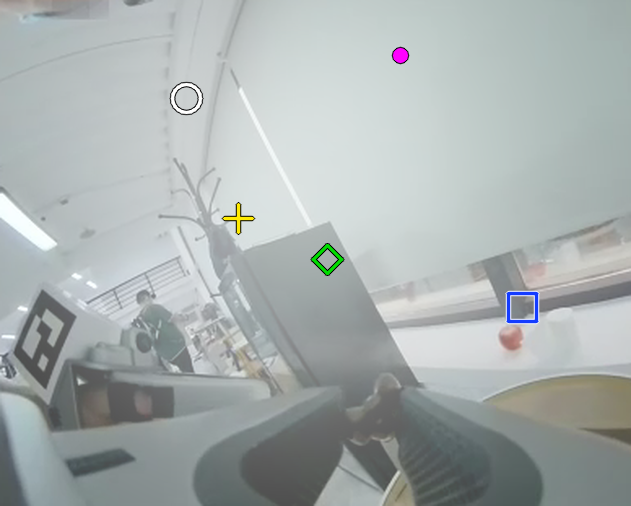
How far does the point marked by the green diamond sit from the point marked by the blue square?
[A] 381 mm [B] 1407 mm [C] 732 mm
[C]
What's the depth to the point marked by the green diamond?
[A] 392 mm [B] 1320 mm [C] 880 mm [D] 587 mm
[C]
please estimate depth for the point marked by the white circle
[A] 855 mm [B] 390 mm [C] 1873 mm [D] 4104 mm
[C]
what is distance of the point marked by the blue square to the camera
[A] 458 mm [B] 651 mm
[B]
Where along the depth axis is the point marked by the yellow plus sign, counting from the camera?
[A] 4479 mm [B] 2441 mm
[B]
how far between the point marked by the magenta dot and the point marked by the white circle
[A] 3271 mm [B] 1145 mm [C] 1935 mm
[C]
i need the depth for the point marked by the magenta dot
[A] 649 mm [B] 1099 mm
[A]
